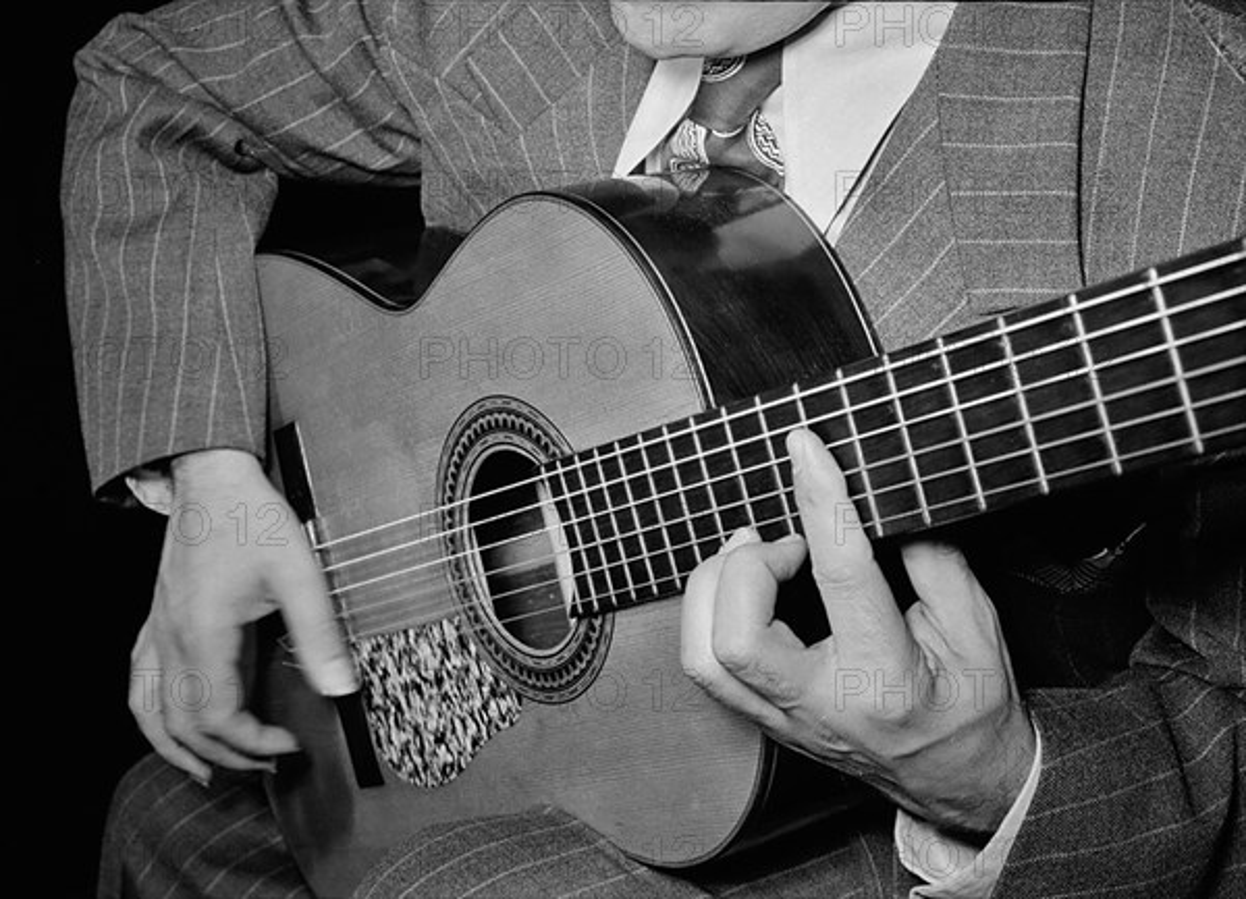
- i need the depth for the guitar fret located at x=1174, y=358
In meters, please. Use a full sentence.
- From where the picture was taken, the guitar fret located at x=1174, y=358 is about 0.760 m away.
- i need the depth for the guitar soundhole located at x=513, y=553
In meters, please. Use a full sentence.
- From where the picture was taken, the guitar soundhole located at x=513, y=553 is about 1.041 m away.
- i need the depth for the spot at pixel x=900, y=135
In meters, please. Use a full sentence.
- From where the picture was taken, the spot at pixel x=900, y=135 is about 0.935 m away.
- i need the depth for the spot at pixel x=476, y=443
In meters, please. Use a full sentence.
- From where the picture was taken, the spot at pixel x=476, y=443 is about 1.005 m away.
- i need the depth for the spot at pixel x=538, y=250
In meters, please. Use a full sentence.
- From where the picture was taken, the spot at pixel x=538, y=250 is about 0.964 m away.
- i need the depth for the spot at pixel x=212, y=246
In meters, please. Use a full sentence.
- From where the picture was taken, the spot at pixel x=212, y=246 is about 1.138 m away.
